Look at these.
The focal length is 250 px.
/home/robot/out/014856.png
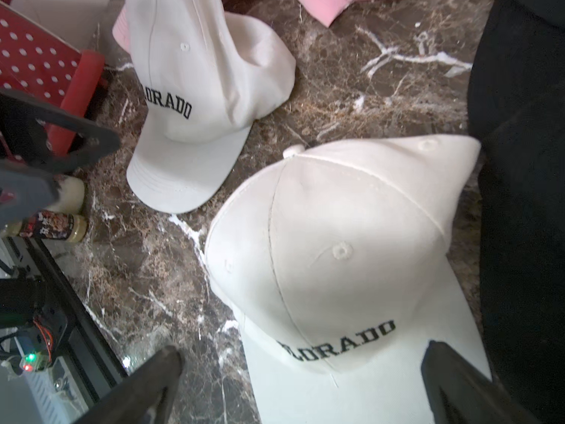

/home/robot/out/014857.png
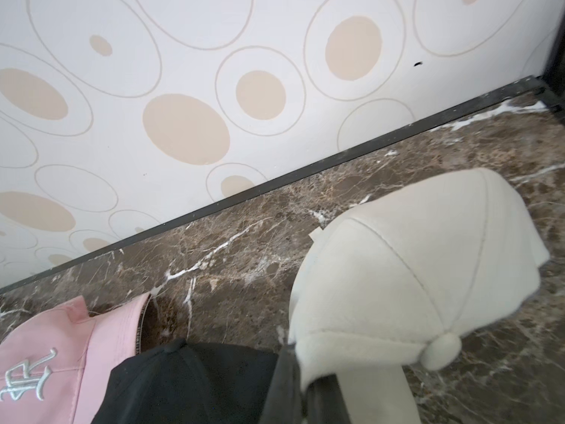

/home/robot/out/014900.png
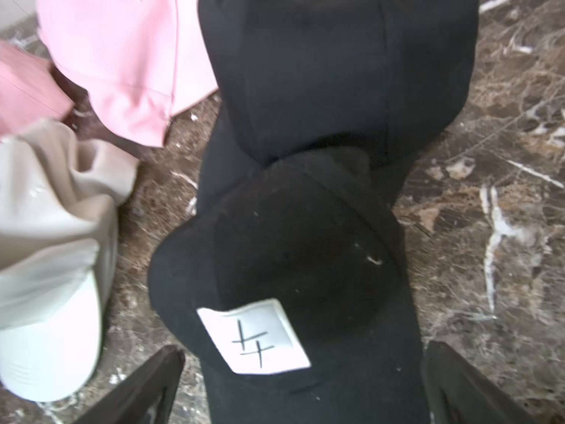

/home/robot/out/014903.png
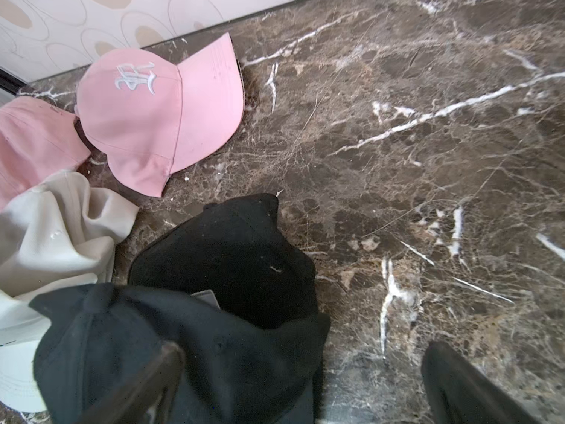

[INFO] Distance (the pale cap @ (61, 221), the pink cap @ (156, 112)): 149 millimeters.
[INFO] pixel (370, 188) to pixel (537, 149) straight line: 136 millimeters.
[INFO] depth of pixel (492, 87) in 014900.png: 156 millimeters.
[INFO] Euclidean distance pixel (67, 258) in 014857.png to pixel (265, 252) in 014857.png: 509 millimeters.
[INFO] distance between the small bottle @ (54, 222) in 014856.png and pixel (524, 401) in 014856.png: 504 millimeters.
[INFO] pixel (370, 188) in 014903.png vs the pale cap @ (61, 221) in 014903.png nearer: Pixel (370, 188) in 014903.png.
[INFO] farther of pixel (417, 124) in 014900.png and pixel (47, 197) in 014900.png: Pixel (47, 197) in 014900.png.
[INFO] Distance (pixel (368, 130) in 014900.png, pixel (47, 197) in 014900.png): 248 millimeters.
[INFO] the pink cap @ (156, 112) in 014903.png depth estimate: 315 millimeters.
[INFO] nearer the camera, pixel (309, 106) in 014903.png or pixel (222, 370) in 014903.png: Pixel (222, 370) in 014903.png.
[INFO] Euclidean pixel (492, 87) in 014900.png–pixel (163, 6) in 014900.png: 276 millimeters.
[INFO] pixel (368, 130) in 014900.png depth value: 138 millimeters.
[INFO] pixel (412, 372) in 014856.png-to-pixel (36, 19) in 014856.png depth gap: 360 millimeters.
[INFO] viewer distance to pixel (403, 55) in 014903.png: 264 millimeters.
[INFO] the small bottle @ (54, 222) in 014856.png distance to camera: 365 millimeters.
